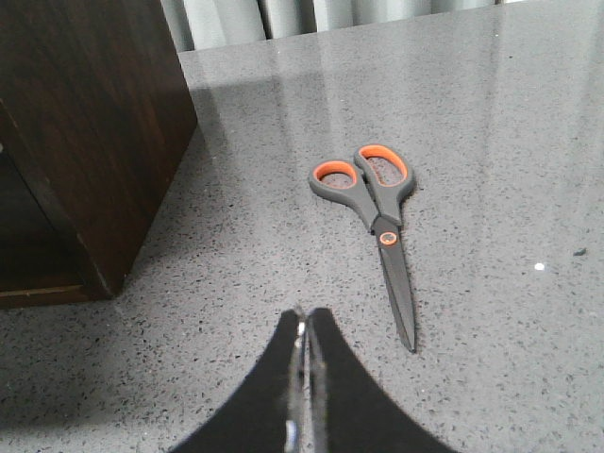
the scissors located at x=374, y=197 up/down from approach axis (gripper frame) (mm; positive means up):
-38
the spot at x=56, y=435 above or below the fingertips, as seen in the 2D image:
below
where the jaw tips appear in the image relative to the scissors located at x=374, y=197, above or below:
below
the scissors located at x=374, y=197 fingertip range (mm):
241
